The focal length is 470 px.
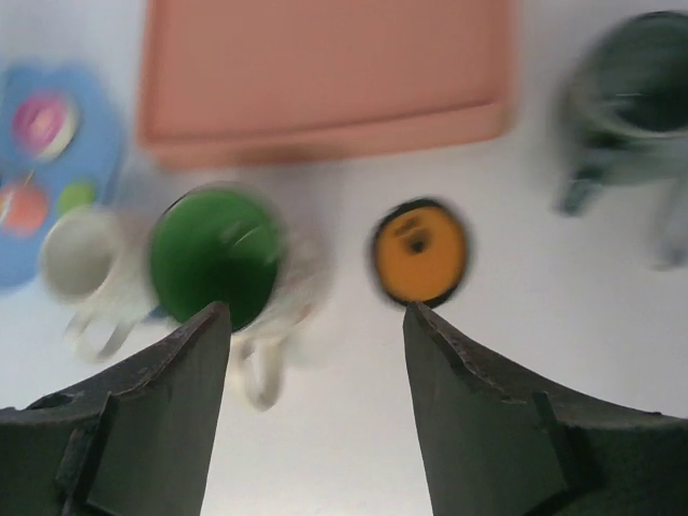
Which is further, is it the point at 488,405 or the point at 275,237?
the point at 275,237

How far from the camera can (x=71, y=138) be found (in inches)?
18.95

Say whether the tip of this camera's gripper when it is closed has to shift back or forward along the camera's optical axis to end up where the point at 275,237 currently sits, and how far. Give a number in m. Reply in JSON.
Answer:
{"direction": "forward", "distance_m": 0.138}

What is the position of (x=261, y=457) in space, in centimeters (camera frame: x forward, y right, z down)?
(37.4, -6.8, 16.3)

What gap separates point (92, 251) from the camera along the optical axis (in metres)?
0.383

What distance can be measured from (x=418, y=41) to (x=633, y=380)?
0.304m

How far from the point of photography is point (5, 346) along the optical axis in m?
0.462

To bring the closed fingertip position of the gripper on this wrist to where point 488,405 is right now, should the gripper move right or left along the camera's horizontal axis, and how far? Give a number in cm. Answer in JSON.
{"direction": "right", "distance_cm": 3.2}

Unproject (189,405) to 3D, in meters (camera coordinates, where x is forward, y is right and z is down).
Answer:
(0.100, -0.034, 0.033)

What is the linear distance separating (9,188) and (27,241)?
0.057 metres

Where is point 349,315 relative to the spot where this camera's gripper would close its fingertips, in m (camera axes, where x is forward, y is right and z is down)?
(0.228, 0.013, 0.030)

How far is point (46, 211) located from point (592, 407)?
539 mm

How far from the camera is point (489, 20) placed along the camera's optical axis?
1.232 feet

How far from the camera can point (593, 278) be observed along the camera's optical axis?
0.337 metres

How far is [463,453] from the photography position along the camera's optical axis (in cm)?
9.0

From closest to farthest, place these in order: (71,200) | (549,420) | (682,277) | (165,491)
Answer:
(549,420) → (165,491) → (682,277) → (71,200)

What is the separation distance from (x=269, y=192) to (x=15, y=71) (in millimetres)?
365

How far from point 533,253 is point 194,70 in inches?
13.86

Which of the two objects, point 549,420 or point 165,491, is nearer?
point 549,420

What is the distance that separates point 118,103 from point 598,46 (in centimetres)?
44.0

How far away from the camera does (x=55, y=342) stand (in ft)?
1.466

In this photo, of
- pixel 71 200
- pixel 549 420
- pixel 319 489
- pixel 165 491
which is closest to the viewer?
pixel 549 420

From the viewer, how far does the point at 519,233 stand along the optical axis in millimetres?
356

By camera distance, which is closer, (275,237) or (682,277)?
(275,237)

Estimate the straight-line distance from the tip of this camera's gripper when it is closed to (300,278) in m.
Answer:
0.168

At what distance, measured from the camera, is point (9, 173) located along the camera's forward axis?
18.39 inches

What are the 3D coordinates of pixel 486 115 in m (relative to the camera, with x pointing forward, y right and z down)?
(0.347, 0.105, -0.105)
